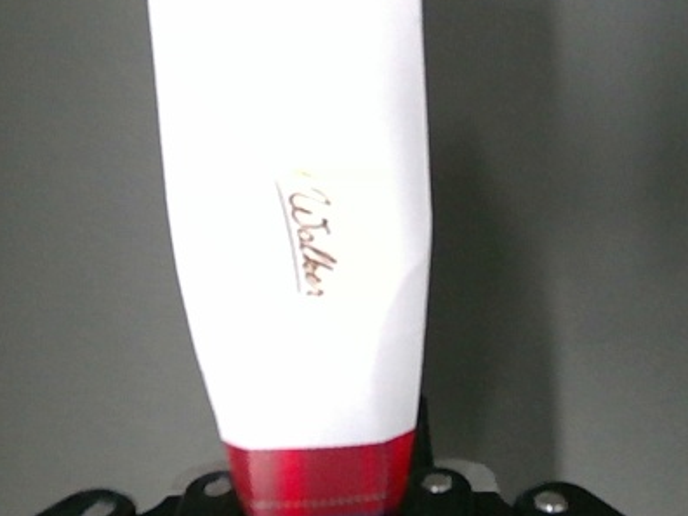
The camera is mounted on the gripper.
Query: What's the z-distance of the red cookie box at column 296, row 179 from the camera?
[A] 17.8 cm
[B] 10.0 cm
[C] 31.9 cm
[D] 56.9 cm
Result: B
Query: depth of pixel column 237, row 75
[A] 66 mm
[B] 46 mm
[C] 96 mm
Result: C
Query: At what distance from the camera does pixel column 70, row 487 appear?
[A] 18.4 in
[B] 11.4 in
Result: B
